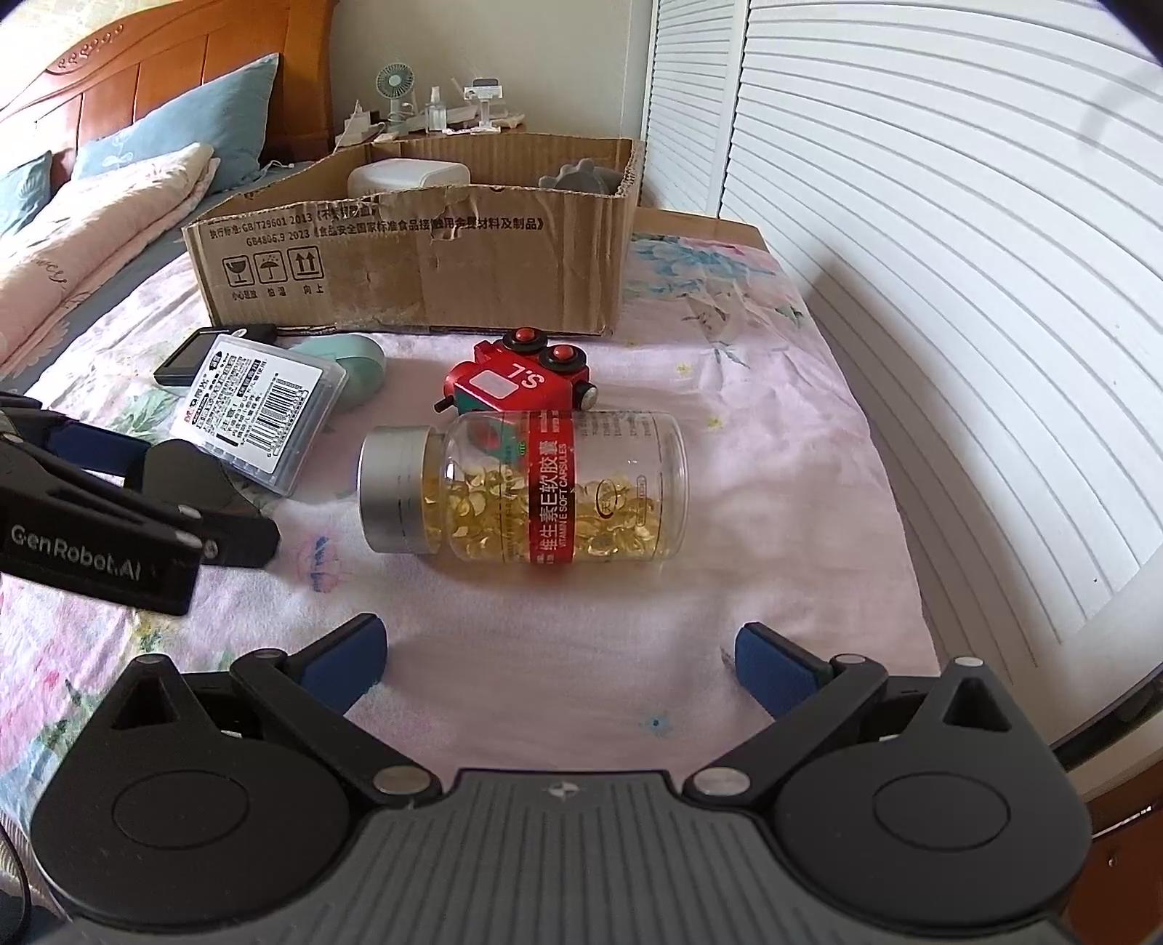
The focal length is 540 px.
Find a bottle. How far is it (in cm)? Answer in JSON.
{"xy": [546, 487], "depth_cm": 14.3}
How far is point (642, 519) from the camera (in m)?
0.149
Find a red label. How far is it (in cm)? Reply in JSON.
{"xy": [551, 431], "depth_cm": 14.7}
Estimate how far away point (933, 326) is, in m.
0.326
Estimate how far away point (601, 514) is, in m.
0.147
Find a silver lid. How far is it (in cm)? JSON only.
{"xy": [389, 483], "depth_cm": 14.5}
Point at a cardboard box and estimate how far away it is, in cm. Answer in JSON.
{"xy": [491, 254], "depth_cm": 23.6}
